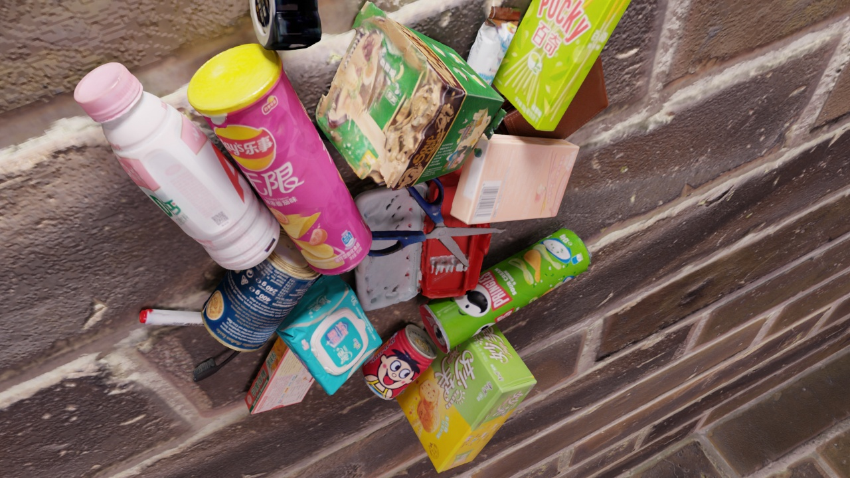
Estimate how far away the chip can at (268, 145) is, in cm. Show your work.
Opposite edges: (214, 56), (363, 259)
Physical size across the view ≈ 21.0 cm
Apparent size = √((363 - 214)² + (259 - 56)²) = 252 px
Focal length ≈ 610 px
Depth = focal length · physical size / apparent size = 610 · 21.0 / 252 = 50.8 cm
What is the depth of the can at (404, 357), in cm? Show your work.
Opposite edges: (370, 389), (428, 335)
Physical size across the view ≈ 11.1 cm
Apparent size = √((428 - 370)² + (389 - 335)²) = 79 px
Depth = focal length · physical size / apparent size = 610 · 11.1 / 79 = 85.7 cm
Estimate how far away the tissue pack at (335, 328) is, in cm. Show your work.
Opposite edges: (301, 298), (360, 366)
Physical size across the view ≈ 10.5 cm
Apparent size = √((360 - 301)² + (366 - 298)²) = 90 px
Depth = focal length · physical size / apparent size = 610 · 10.5 / 90 = 71.2 cm
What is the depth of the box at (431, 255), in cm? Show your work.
Opposite edges: (449, 173), (448, 297)
Physical size across the view ≈ 14.0 cm
Apparent size = √((449 - 448)² + (297 - 173)²) = 124 px
Depth = focal length · physical size / apparent size = 610 · 14.0 / 124 = 68.9 cm
